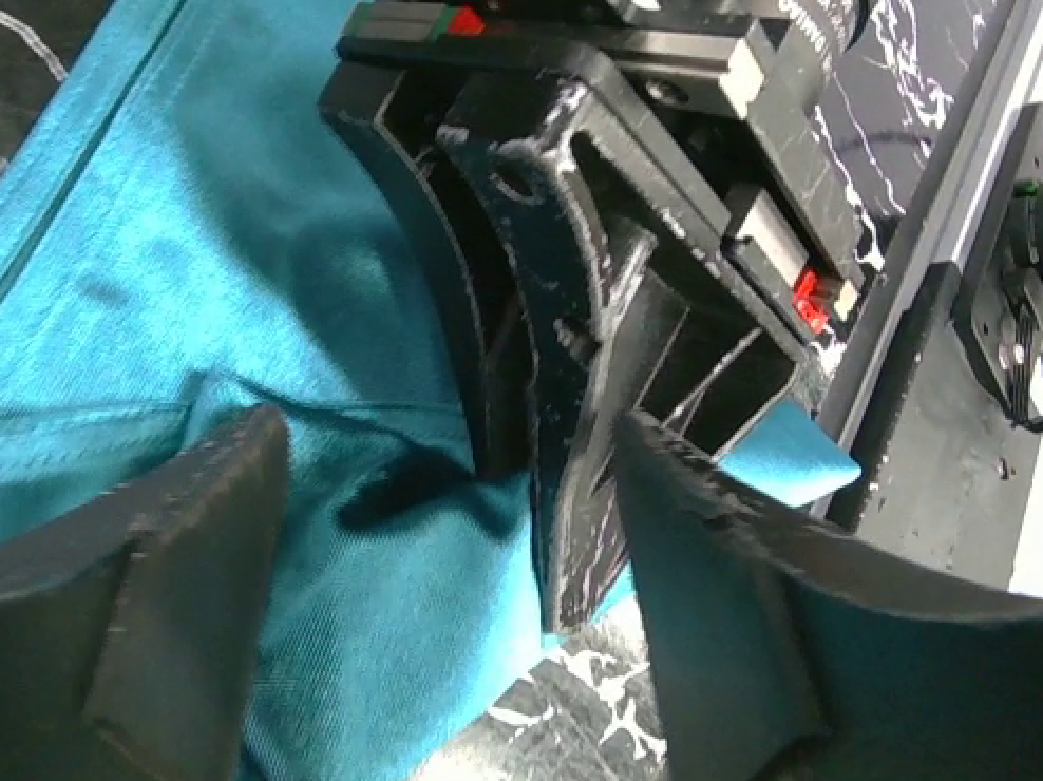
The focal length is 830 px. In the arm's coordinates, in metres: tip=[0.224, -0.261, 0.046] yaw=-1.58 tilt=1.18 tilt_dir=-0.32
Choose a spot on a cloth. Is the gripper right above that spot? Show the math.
Cloth: at (180, 260)
Where the gripper would land: (354, 442)
Gap right in the image ~ -0.040 m
Gap up in the image ~ 0.033 m
Image right, in the arm's axes = (cos(yaw), sin(yaw)) = (cos(-1.58), sin(-1.58)) = (-0.009, -1.000)
Image up, in the arm's axes = (-sin(yaw), cos(yaw)) = (1.000, -0.009)
Move = gap right * image right + gap up * image up = -0.040 * (-0.009, -1.000) + 0.033 * (1.000, -0.009) = (0.033, 0.040) m
Goal = tip + move = (0.224, -0.261) + (0.033, 0.040) = (0.257, -0.221) m
Distance to move = sqrt(0.033**2 + 0.040**2) = 0.052 m
Lined up (within 0.02 m)? 0.052 >= 0.02, so no
